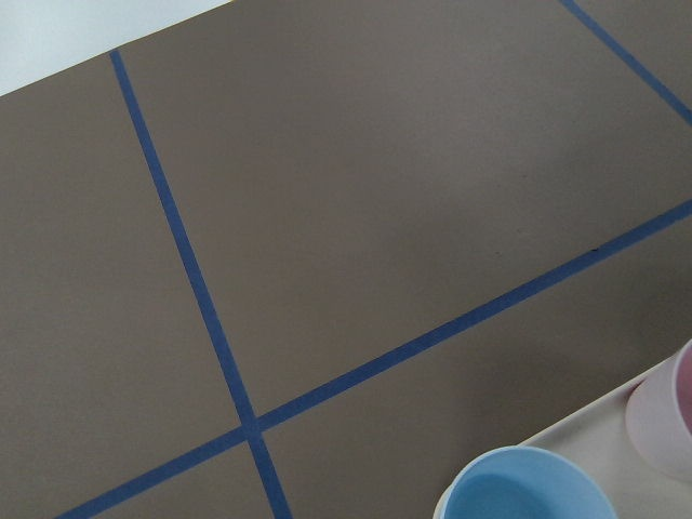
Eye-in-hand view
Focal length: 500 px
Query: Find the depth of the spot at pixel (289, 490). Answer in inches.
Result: 12.1 in
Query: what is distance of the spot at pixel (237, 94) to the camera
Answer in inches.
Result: 17.7 in
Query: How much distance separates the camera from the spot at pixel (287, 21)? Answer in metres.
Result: 0.484 m
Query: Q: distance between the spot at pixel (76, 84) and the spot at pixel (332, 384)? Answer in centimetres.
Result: 38.0 cm
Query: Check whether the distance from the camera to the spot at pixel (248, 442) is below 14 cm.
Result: No
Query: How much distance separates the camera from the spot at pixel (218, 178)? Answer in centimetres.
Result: 41.3 cm
